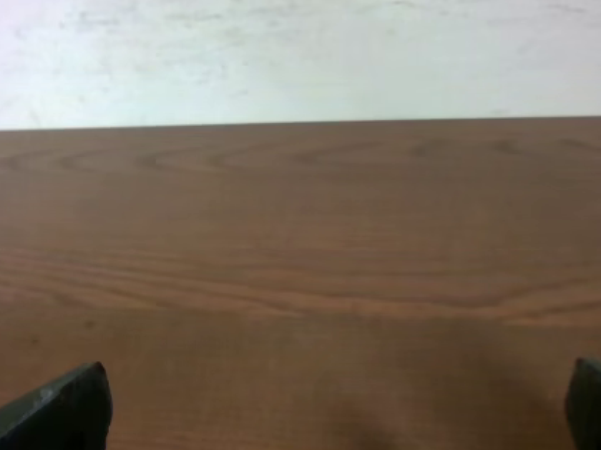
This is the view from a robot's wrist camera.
Point to the white wall. Answer: (339, 46)
What is the distance between the camera and the spot at (258, 282) in centimetres? Digits only. Answer: 37.1
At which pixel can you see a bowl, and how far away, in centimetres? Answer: not in this picture
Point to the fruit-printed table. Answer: no fruit-printed table visible
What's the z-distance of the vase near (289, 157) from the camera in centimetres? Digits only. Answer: not in frame
How long would a straight line from the spot at (471, 432) to the spot at (584, 277) be in centimetres? Digits only. Answer: 15.9
